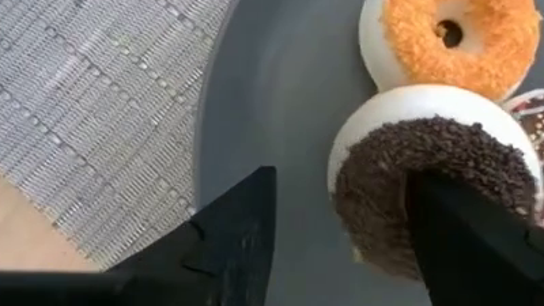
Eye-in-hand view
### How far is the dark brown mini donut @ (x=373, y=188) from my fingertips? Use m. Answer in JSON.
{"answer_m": 0.013}

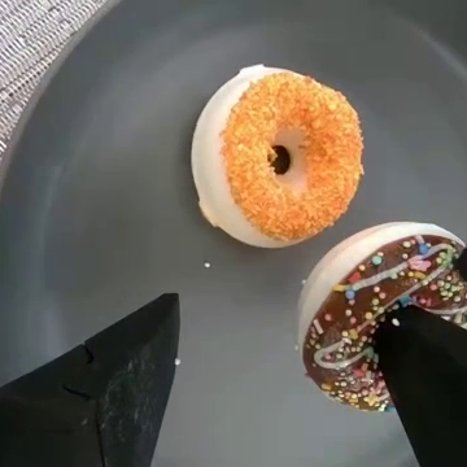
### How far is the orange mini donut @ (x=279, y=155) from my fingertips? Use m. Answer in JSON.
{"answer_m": 0.048}

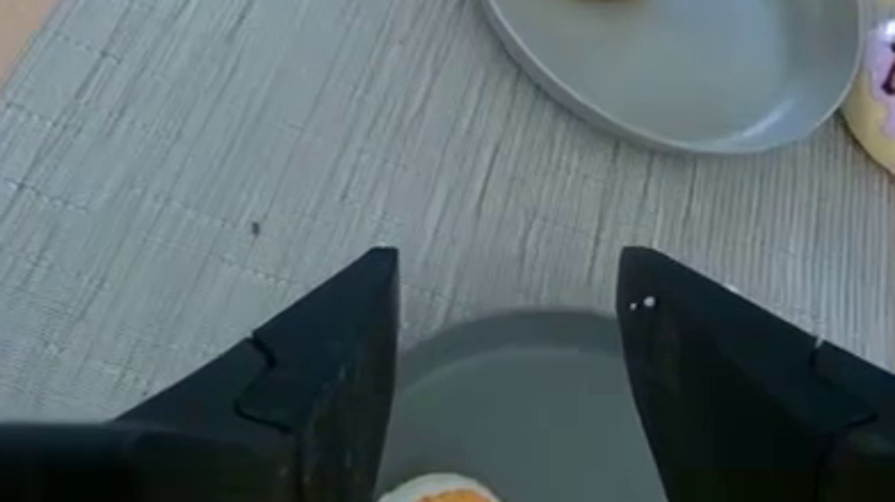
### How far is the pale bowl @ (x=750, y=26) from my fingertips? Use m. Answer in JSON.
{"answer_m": 0.299}

